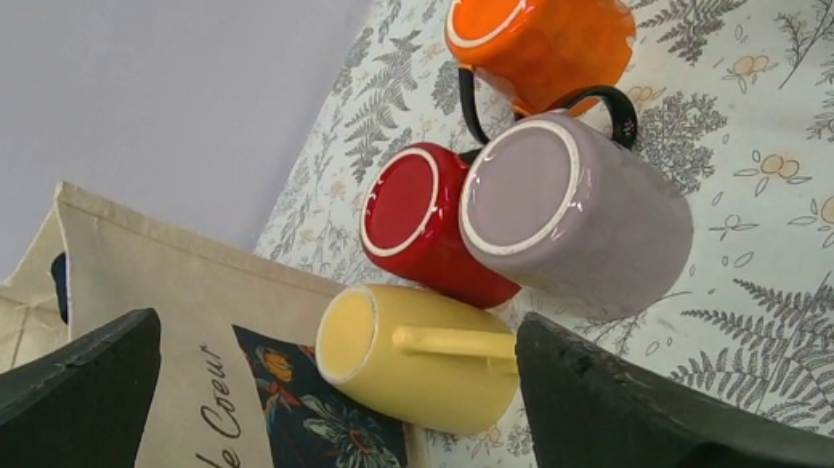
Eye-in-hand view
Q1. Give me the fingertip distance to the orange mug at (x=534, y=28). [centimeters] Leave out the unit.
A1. 26.7

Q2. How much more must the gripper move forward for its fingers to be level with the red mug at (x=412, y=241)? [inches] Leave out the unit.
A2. 5.9

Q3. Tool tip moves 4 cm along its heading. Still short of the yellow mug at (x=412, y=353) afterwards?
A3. yes

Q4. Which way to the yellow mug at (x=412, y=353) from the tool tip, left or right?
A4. right

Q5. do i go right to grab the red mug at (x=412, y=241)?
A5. yes

